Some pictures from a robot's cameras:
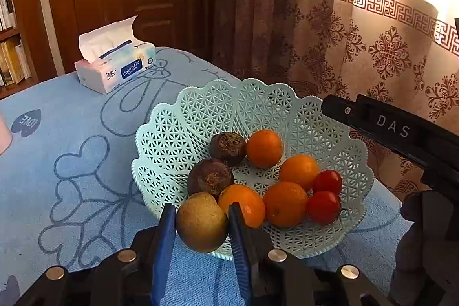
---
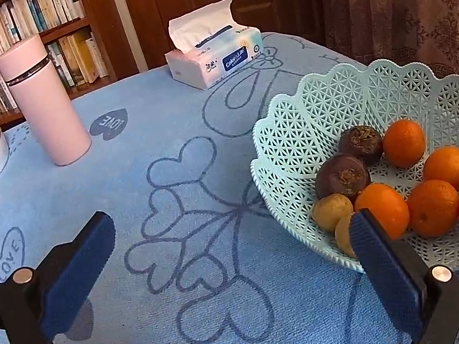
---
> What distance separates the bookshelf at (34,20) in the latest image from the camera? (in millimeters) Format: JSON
{"result_mm": 940}
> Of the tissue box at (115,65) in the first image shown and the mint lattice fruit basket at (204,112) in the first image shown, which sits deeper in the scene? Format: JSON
{"result": "tissue box"}
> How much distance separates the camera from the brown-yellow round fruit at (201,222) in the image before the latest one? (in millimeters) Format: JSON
{"result_mm": 111}
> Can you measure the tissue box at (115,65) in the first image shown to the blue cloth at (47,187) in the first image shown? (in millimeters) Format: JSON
{"result_mm": 227}
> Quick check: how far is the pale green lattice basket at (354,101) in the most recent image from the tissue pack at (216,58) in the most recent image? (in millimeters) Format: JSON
{"result_mm": 208}
